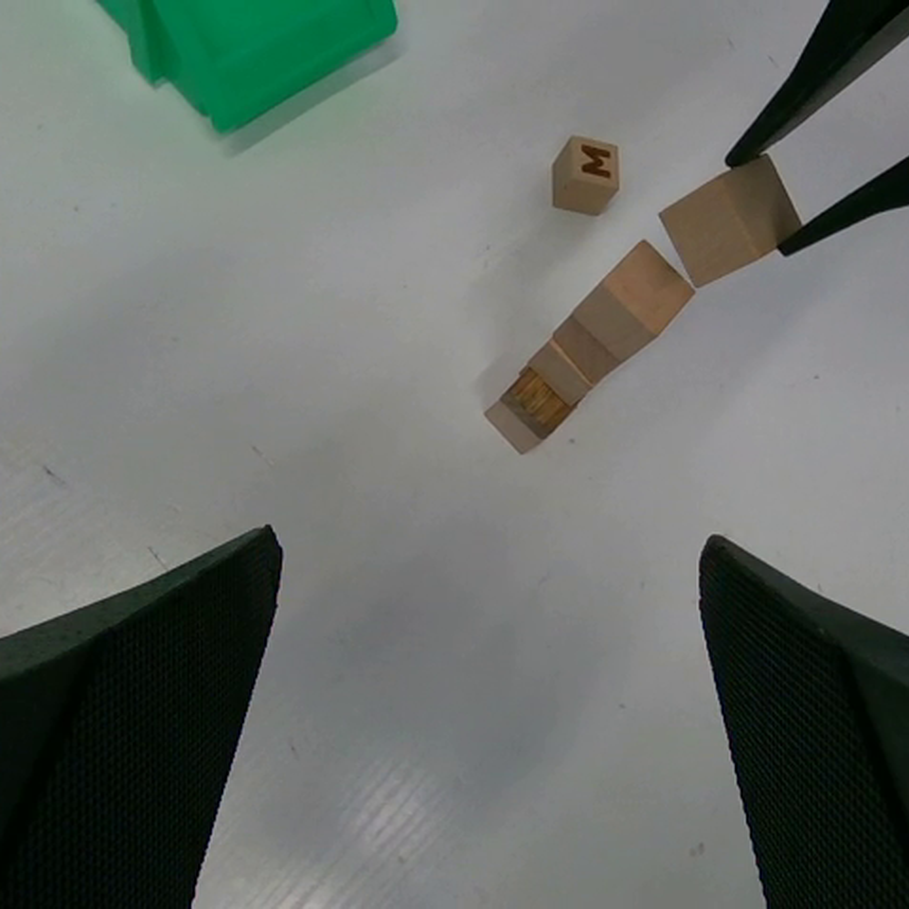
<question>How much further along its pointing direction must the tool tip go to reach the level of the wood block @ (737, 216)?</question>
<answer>130 millimeters.</answer>
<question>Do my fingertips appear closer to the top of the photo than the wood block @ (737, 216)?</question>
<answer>No.</answer>
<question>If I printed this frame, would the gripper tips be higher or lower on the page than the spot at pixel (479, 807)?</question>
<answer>Higher.</answer>
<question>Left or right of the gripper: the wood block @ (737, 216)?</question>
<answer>Right.</answer>
